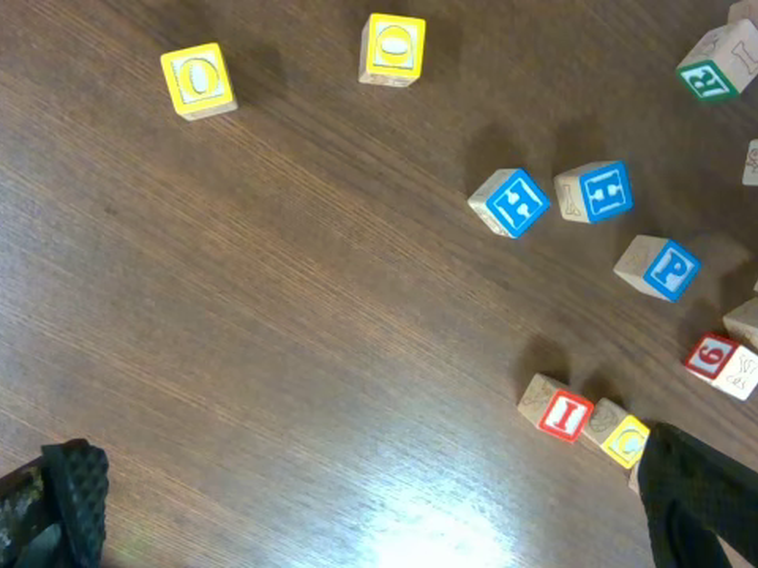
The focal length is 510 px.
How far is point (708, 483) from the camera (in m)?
0.074
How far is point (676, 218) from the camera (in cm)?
34.8
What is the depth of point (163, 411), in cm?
32.6
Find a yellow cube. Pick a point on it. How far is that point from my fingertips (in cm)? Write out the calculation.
Where the fingertips would meet: at (352, 466), depth ≈ 9.5 cm
Yellow cube: at (196, 76), depth ≈ 26.2 cm
Forward = object depth - fingertip depth = 26.2 - 9.5 = 16.7 cm
Right of the fingertips ≈ -8.2 cm
Down from the fingertips ≈ -14.1 cm
Straight-line distance = sqrt(forward^2 + right^2 + down^2) = sqrt(16.7^2 + (-8.2)^2 + (-14.1)^2) = 23.3 cm
